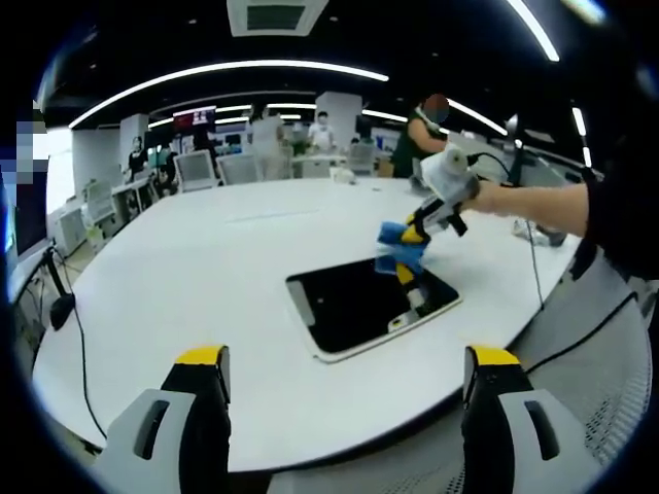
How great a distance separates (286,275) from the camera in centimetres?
33.0

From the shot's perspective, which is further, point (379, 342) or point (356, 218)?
point (356, 218)

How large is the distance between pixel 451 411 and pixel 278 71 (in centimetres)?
514.6

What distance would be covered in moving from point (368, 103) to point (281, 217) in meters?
5.112

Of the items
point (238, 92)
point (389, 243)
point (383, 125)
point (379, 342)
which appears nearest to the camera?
point (379, 342)

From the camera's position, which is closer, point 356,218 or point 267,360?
point 267,360

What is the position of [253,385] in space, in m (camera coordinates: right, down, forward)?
(-0.082, 0.123, 0.163)

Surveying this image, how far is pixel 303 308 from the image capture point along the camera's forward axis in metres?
0.261

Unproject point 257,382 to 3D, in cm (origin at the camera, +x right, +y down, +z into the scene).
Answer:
(-7.9, 12.1, 16.7)

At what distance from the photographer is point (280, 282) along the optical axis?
0.312 meters

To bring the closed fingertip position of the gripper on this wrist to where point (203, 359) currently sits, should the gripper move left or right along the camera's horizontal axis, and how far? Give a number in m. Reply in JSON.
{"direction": "left", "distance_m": 0.059}

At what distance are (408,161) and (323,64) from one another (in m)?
3.163

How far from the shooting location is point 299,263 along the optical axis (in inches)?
14.30

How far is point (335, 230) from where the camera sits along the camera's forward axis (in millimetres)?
504

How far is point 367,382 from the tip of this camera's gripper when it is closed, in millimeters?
92

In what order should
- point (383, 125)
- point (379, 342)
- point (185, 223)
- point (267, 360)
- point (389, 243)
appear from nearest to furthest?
1. point (267, 360)
2. point (379, 342)
3. point (389, 243)
4. point (185, 223)
5. point (383, 125)

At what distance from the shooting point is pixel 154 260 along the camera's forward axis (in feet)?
1.090

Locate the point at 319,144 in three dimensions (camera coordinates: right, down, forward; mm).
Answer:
(-399, -1830, 3403)

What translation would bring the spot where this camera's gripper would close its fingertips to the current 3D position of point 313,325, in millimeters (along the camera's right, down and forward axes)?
(-31, 33, 113)

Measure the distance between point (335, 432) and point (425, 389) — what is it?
9.3 cm

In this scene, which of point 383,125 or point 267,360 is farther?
point 383,125

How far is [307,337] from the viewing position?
8.75 inches

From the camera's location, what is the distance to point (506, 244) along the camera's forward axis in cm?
50.5

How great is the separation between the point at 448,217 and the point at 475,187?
0.212 ft

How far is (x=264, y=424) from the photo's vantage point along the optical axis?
130 mm

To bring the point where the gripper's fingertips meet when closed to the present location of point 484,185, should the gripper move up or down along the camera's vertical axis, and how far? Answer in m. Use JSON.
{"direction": "up", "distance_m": 0.149}

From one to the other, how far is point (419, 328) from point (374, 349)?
0.066 metres
